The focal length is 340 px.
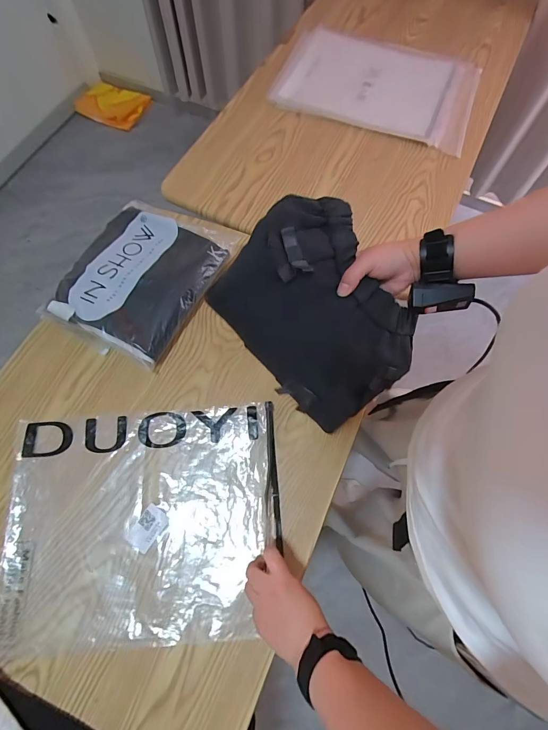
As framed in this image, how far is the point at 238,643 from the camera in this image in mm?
454

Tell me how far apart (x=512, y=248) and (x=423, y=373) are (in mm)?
1128

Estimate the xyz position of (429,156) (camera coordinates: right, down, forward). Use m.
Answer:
(0.361, -0.484, 0.783)

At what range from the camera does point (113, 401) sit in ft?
1.847

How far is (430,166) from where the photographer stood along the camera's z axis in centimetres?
78.1

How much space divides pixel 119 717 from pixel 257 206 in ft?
2.763

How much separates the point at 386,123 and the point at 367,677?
104.9 cm

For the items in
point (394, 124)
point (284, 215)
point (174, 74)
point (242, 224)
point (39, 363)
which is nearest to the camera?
point (284, 215)

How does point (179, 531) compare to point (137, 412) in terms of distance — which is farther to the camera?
point (137, 412)

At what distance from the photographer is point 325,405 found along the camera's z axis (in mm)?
445

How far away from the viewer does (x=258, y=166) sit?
0.763m

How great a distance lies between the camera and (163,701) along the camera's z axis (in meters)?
0.434

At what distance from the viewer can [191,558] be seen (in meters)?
0.490

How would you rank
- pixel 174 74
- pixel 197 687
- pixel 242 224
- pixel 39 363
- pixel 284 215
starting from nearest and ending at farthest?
pixel 284 215, pixel 197 687, pixel 39 363, pixel 242 224, pixel 174 74

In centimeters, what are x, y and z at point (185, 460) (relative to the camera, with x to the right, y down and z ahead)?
(-14.1, 15.2, 53.8)

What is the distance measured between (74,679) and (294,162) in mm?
968

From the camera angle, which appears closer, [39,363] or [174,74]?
[39,363]

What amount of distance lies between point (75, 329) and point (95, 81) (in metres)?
2.158

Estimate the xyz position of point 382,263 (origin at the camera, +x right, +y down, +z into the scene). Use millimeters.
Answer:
(129, -121, 404)

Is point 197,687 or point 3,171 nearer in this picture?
point 197,687

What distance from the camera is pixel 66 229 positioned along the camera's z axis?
64.85 inches

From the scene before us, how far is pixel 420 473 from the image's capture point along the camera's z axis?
0.360 metres

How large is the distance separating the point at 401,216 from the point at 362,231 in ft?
0.319
